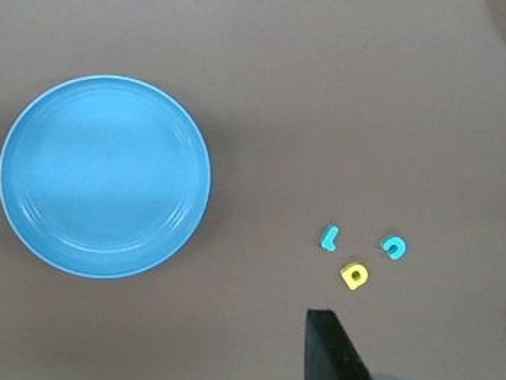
Does the end effector need a leftward or rightward shift to align with the blue plate near (105, 178)? Answer: left
What's the forward offset of the blue plate near (105, 178) from the fingertips along the tool axis? Report lengths in cm. Answer: 38.6 cm
